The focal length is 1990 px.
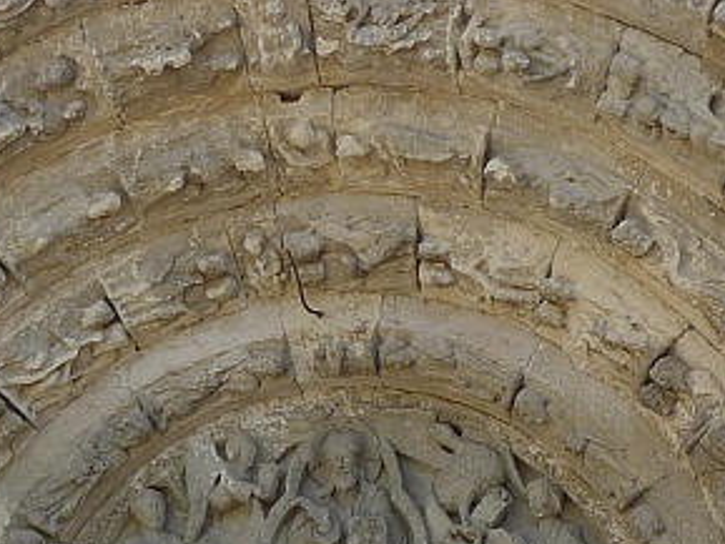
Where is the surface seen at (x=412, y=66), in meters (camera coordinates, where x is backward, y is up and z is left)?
(-5.74, 0.59, -0.14)

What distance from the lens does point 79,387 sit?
6.09 metres

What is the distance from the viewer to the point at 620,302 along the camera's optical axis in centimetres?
574

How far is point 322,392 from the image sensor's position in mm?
6212

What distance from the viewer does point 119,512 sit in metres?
6.23

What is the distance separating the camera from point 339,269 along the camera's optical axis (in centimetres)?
602

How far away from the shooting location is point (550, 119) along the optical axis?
18.9ft

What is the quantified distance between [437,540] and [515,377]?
57cm

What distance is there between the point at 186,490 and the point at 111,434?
0.32 meters

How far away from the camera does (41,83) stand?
5.79 metres

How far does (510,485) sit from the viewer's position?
6.08 m

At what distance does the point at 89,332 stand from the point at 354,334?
808mm

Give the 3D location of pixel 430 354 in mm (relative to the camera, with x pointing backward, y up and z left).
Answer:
(-5987, -249, -203)

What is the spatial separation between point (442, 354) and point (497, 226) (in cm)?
42

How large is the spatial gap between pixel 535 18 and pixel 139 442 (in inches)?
70.4

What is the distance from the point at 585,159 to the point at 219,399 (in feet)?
4.49

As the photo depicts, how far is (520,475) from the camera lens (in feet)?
20.0

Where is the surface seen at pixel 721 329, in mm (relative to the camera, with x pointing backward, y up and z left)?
(-5484, -159, -981)
